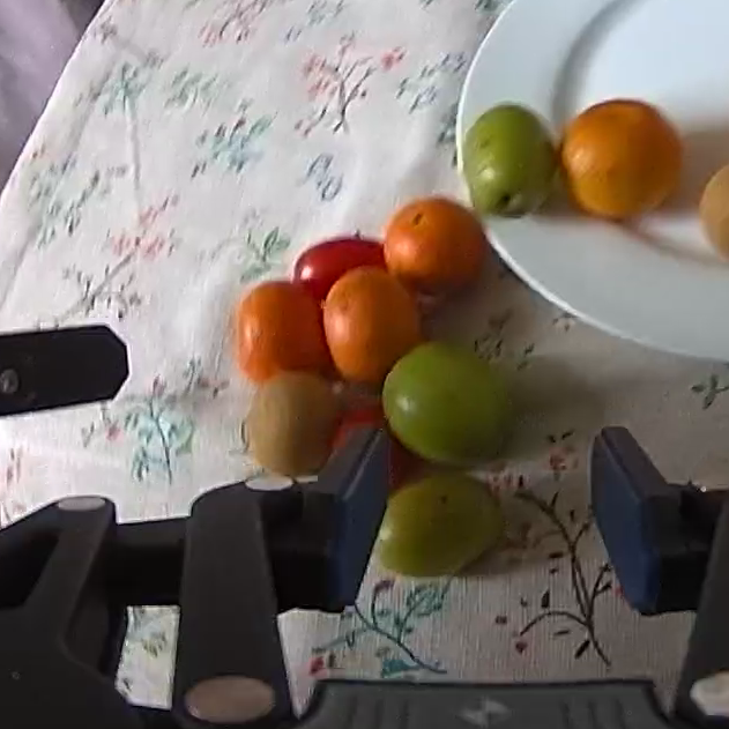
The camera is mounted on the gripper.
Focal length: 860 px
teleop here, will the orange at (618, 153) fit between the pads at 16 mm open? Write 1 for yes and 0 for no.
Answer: 0
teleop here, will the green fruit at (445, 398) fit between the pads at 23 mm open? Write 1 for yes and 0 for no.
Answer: 0
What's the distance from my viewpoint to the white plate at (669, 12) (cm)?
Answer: 29 cm.
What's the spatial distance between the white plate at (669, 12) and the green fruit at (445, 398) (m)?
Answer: 0.16 m.
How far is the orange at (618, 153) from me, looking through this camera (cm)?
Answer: 23 cm.
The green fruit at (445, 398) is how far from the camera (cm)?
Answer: 21 cm.
